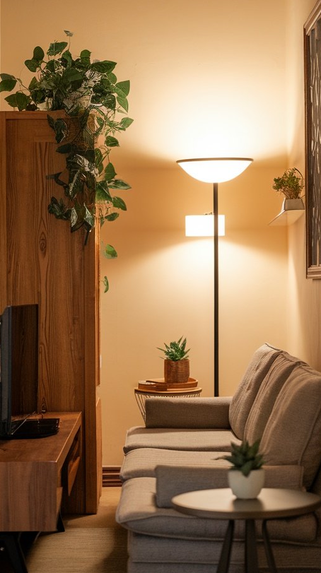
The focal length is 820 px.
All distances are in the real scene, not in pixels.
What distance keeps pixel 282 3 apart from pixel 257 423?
2.95 m

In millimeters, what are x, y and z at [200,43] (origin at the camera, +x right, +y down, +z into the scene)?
(261, -1569, 5320)

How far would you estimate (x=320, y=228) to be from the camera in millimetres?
4041

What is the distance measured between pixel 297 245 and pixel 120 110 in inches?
52.0

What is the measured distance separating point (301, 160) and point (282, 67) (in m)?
0.82

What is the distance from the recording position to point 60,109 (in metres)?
4.51

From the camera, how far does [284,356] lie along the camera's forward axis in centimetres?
403

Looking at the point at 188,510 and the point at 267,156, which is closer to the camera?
the point at 188,510

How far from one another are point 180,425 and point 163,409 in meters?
0.13

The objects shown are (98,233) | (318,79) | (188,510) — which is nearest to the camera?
(188,510)

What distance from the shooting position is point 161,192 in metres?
5.35

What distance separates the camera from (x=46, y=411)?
14.7 ft

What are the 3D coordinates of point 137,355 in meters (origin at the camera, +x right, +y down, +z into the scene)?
(-0.15, 0.45, 5.35)

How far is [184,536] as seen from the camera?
295cm

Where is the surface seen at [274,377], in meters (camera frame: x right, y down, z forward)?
(0.53, 0.42, 3.78)

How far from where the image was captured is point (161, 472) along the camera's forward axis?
299 centimetres

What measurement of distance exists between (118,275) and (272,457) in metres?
2.47

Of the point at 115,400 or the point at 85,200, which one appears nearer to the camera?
the point at 85,200

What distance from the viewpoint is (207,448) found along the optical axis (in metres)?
4.02

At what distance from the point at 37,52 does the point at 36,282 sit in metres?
1.29

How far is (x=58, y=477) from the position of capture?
132 inches

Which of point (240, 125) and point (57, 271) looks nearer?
point (57, 271)

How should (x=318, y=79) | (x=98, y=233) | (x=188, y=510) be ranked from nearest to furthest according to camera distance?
(x=188, y=510) < (x=318, y=79) < (x=98, y=233)
